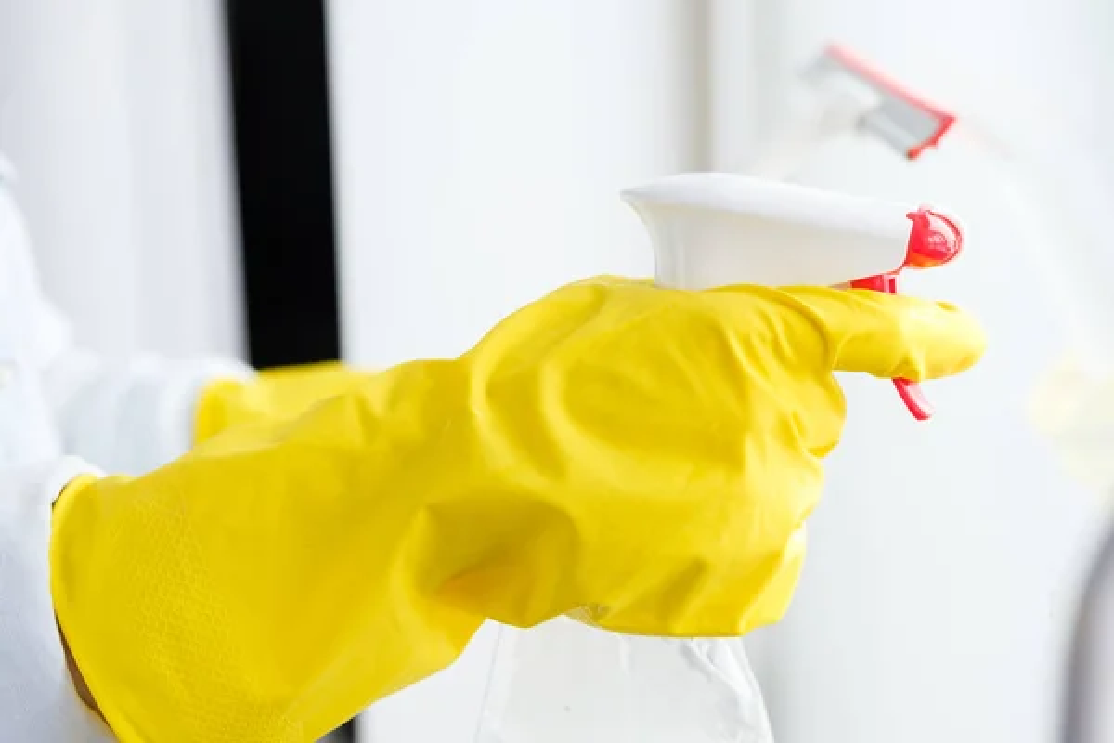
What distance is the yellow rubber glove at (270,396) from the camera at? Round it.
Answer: About 71 cm.
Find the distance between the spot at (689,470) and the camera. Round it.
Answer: The depth is 46 cm.
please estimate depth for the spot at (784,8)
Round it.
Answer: Approximately 81 cm.
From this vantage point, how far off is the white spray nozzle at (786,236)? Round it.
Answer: Estimated at 48 cm.
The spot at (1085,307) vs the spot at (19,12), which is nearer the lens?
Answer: It's the spot at (1085,307).
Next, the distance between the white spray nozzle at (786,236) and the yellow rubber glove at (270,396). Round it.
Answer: Approximately 29 cm.
